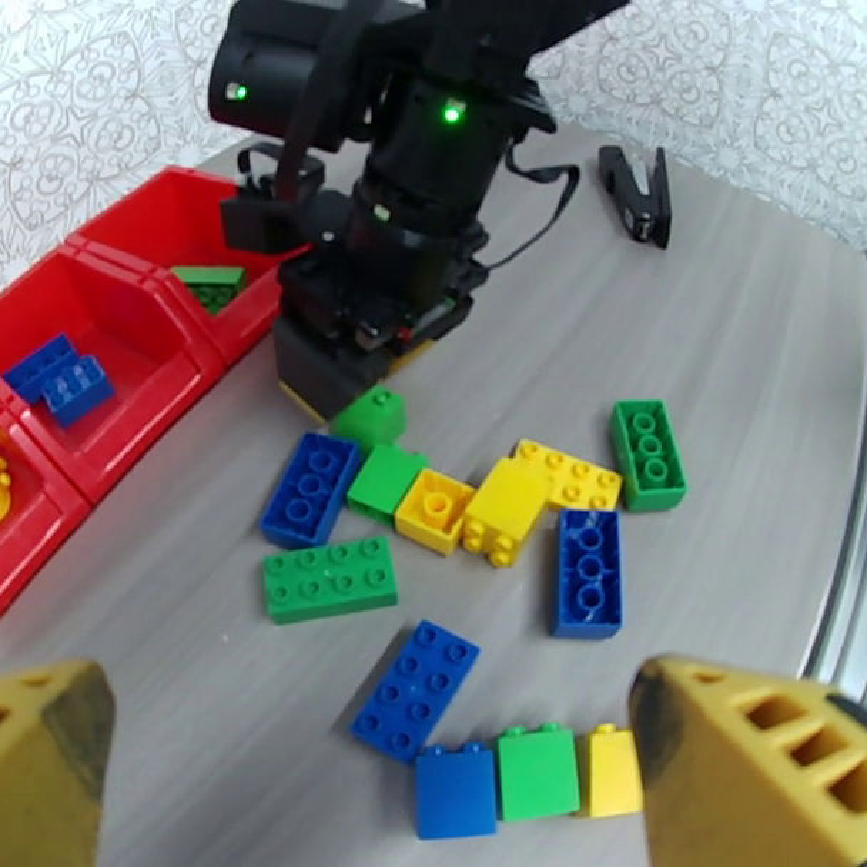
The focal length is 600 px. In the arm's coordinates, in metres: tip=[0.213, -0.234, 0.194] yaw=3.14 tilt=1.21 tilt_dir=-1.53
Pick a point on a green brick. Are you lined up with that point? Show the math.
Green brick: at (332, 579)
Spot straight below the gripper: (406, 795)
Gap right in the image ~ -0.031 m
Gap up in the image ~ 0.106 m
Image right, in the arm's axes = (cos(yaw), sin(yaw)) = (cos(3.14), sin(3.14)) = (-1.000, 0.002)
Image up, in the arm's axes = (-sin(yaw), cos(yaw)) = (-0.002, -1.000)
Move = gap right * image right + gap up * image up = -0.031 * (-1.000, 0.002) + 0.106 * (-0.002, -1.000) = (0.031, -0.106) m
Target = tip + move = (0.213, -0.234) + (0.031, -0.106) = (0.244, -0.340) m
Distance to move = sqrt(0.031**2 + (-0.106)**2) = 0.110 m
Lined up (within 0.02 m)? 0.110 >= 0.02, so no
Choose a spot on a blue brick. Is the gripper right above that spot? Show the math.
Blue brick: at (428, 672)
Spot straight below the gripper: (406, 795)
Gap right in the image ~ 0.012 m
Gap up in the image ~ 0.056 m
Image right, in the arm's axes = (cos(yaw), sin(yaw)) = (cos(3.14), sin(3.14)) = (-1.000, 0.002)
Image up, in the arm's axes = (-sin(yaw), cos(yaw)) = (-0.002, -1.000)
Move = gap right * image right + gap up * image up = 0.012 * (-1.000, 0.002) + 0.056 * (-0.002, -1.000) = (-0.012, -0.056) m
Target = tip + move = (0.213, -0.234) + (-0.012, -0.056) = (0.201, -0.290) m
Distance to move = sqrt((-0.012)**2 + (-0.056)**2) = 0.057 m
Lined up (within 0.02 m)? 0.057 >= 0.02, so no
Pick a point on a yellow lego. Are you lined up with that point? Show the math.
Yellow lego: at (431, 509)
Spot straight below the gripper: (406, 795)
Gap right in the image ~ 0.020 m
Gap up in the image ~ 0.146 m
Image right, in the arm's axes = (cos(yaw), sin(yaw)) = (cos(3.14), sin(3.14)) = (-1.000, 0.002)
Image up, in the arm's axes = (-sin(yaw), cos(yaw)) = (-0.002, -1.000)
Move = gap right * image right + gap up * image up = 0.020 * (-1.000, 0.002) + 0.146 * (-0.002, -1.000) = (-0.020, -0.146) m
Target = tip + move = (0.213, -0.234) + (-0.020, -0.146) = (0.193, -0.380) m
Distance to move = sqrt((-0.020)**2 + (-0.146)**2) = 0.147 m
Lined up (within 0.02 m)? 0.147 >= 0.02, so no
